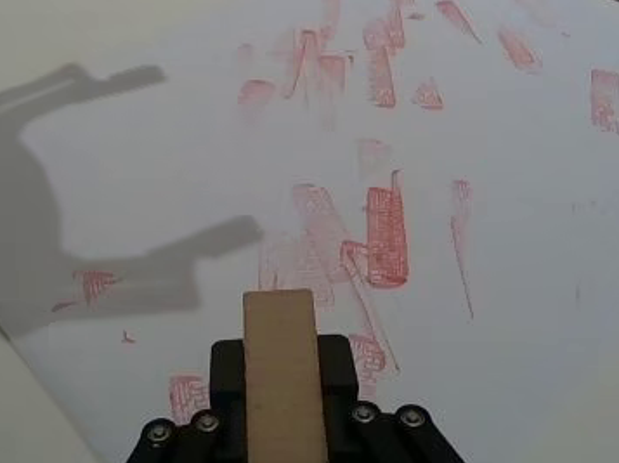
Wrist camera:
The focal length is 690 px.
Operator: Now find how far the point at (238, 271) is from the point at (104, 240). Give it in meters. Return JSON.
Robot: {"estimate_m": 0.058}
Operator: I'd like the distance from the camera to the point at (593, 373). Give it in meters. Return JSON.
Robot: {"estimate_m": 0.262}
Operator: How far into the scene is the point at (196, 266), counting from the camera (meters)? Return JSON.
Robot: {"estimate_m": 0.276}
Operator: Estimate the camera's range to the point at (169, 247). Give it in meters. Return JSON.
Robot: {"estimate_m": 0.280}
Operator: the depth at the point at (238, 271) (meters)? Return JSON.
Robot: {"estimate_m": 0.276}
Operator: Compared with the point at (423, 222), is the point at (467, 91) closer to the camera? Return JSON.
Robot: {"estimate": false}
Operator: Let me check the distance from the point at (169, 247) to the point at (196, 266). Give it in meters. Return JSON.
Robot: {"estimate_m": 0.015}
